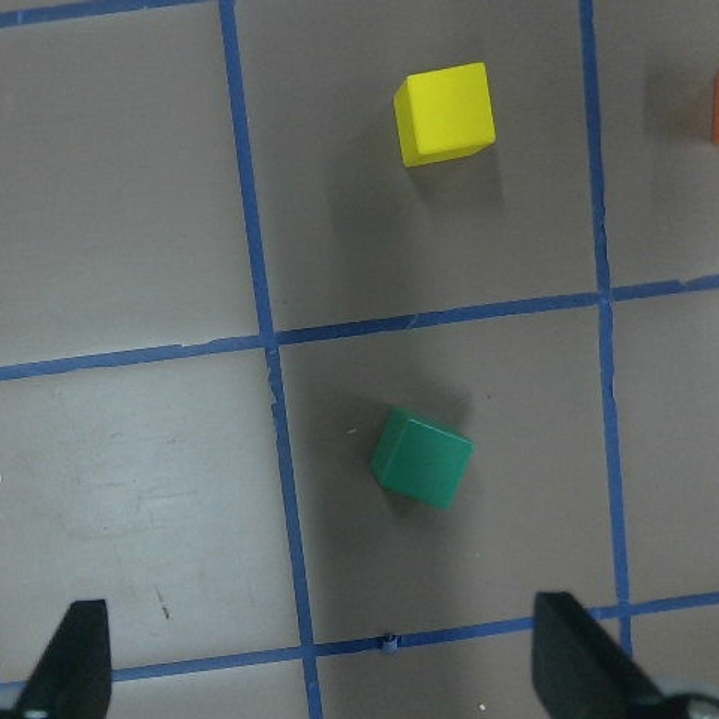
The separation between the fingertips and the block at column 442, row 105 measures 361 millimetres.
